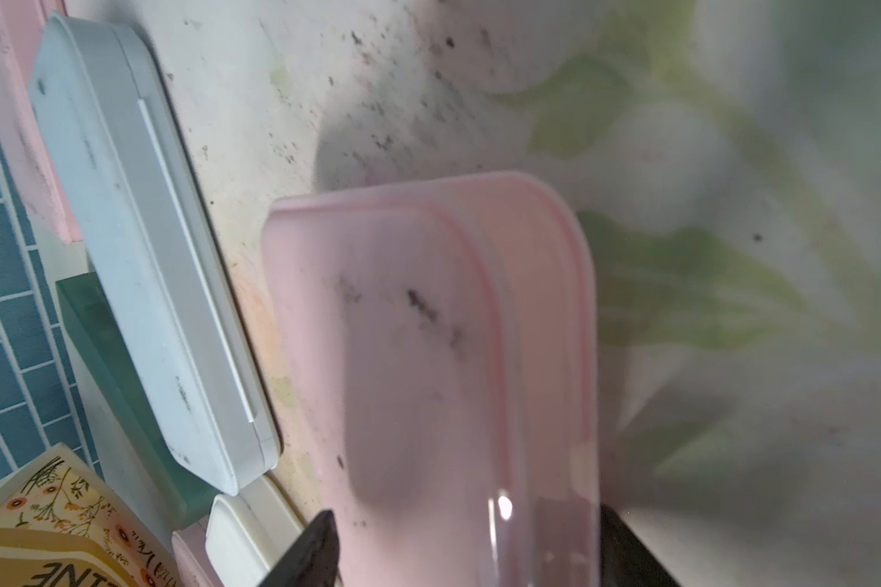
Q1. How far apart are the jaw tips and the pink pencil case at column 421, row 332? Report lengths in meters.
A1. 0.051 m

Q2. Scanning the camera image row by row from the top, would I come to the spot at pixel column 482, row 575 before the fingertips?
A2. no

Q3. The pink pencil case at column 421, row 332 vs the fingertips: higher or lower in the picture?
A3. higher

